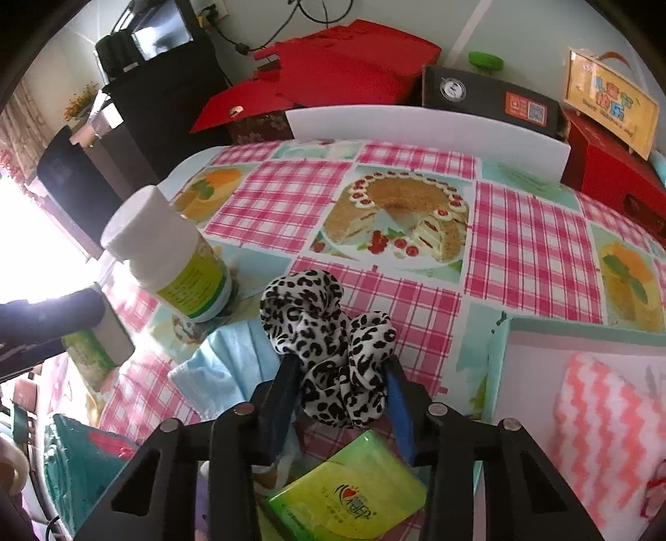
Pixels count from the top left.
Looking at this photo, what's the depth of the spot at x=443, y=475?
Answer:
Roughly 1.9 in
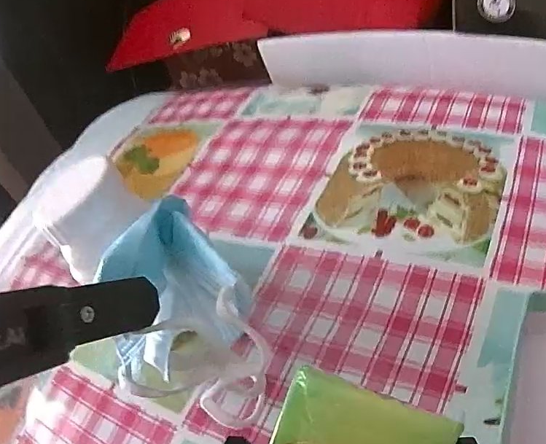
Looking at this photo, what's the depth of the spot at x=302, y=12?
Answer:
Roughly 16.8 in
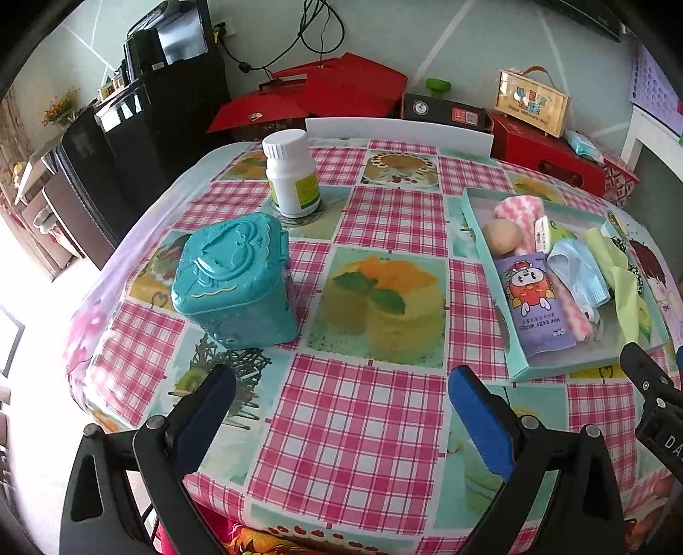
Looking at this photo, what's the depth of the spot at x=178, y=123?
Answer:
Roughly 19.8 in
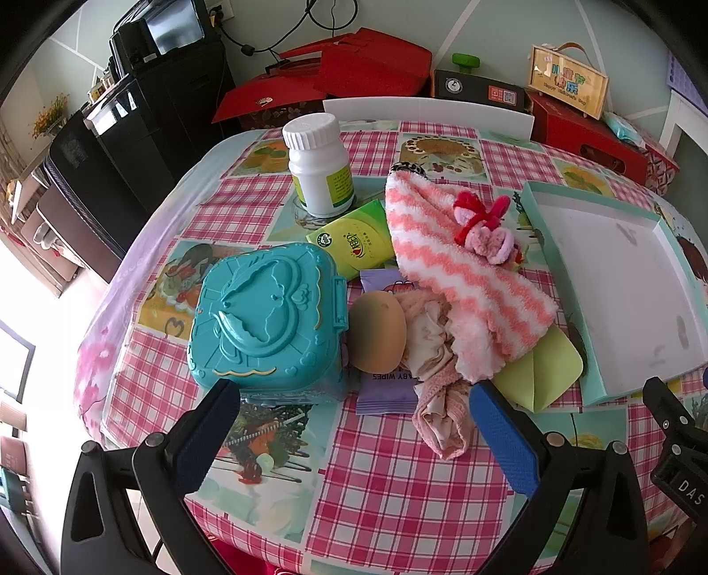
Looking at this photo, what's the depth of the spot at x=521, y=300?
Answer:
Roughly 5.5 in
